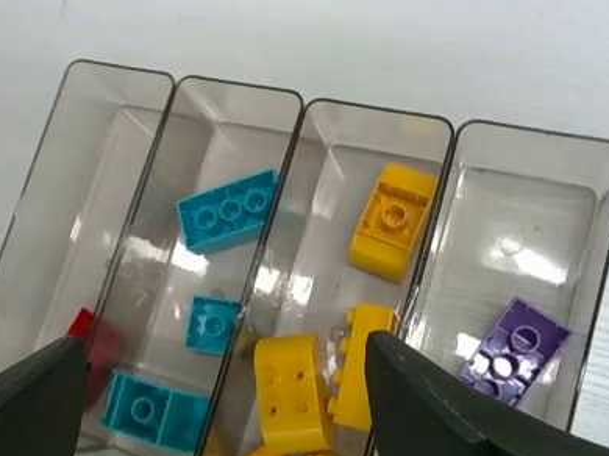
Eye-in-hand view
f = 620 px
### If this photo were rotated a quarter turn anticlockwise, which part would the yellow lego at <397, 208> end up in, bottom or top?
top

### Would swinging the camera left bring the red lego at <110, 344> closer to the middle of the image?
yes

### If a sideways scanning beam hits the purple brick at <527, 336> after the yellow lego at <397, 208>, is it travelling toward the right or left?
right

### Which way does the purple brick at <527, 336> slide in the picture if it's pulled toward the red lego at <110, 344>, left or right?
left

